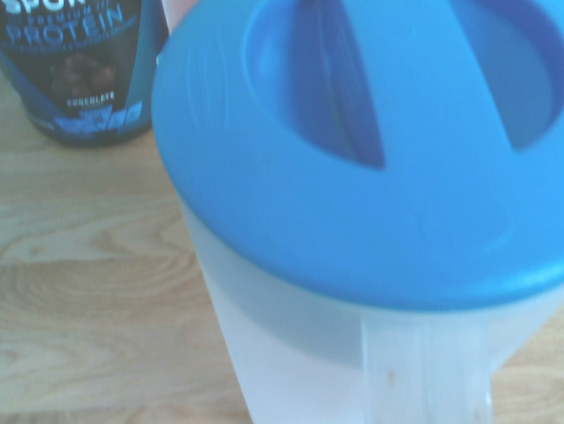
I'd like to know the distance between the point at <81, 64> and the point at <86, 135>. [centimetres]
6.9cm

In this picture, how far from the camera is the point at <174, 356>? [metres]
0.331m

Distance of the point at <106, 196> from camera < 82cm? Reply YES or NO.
YES

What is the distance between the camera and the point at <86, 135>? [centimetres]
40.3cm

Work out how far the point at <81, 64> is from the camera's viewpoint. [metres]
0.348m

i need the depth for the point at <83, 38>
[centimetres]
33.0cm

